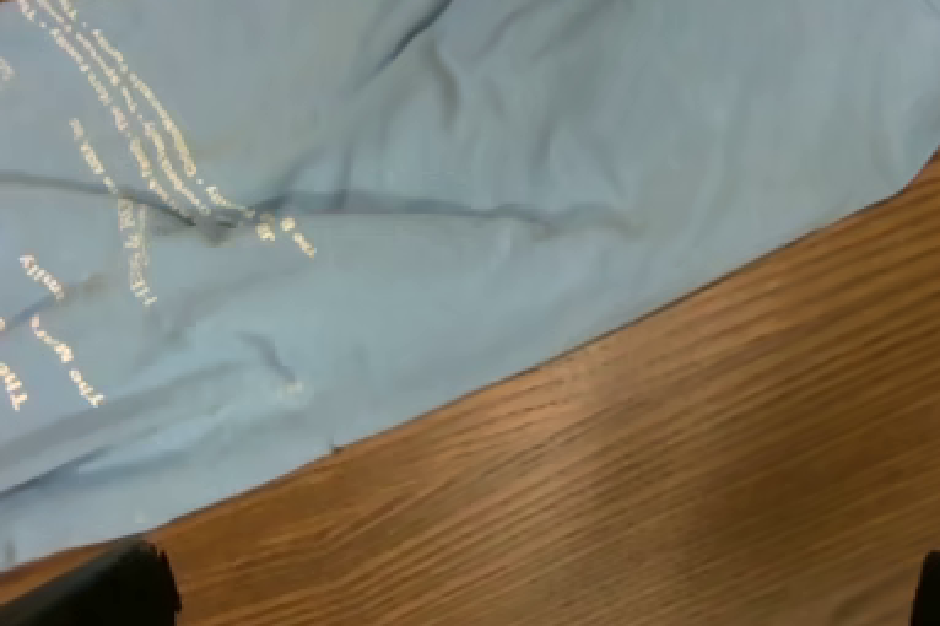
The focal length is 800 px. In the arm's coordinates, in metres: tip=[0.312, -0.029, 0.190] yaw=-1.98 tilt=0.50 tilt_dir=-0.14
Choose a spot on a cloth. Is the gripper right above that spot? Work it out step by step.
Cloth: at (197, 207)
Where the gripper would land: (623, 419)
Error right in the image ≈ -0.174 m
Error up in the image ≈ 0.082 m
Image right, in the arm's axes = (cos(yaw), sin(yaw)) = (cos(-1.98), sin(-1.98)) = (-0.398, -0.917)
Image up, in the arm's axes = (-sin(yaw), cos(yaw)) = (0.917, -0.398)
Move = error right × image right + error up × image up = -0.174 × (-0.398, -0.917) + 0.082 × (0.917, -0.398) = (0.144, 0.127) m
New position = tip + move = (0.312, -0.029) + (0.144, 0.127) = (0.456, 0.098) m
Length of the move = √(0.144² + 0.127²) = 0.192 m
Lined up (within 0.02 m)? 0.192 ≥ 0.02, so no
